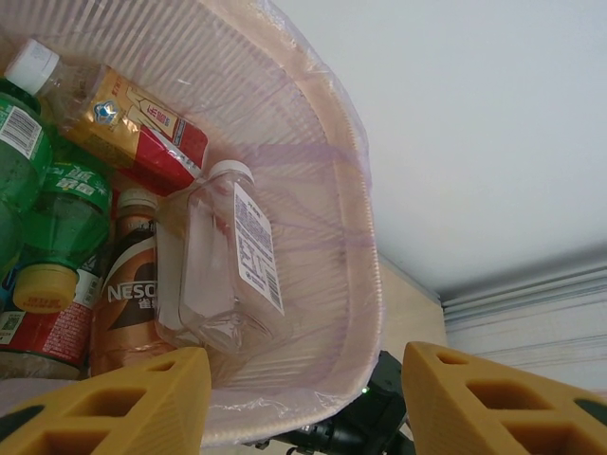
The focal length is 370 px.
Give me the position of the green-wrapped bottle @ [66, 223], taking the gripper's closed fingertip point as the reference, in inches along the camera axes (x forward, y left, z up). (5.6, 5.9, 1.4)
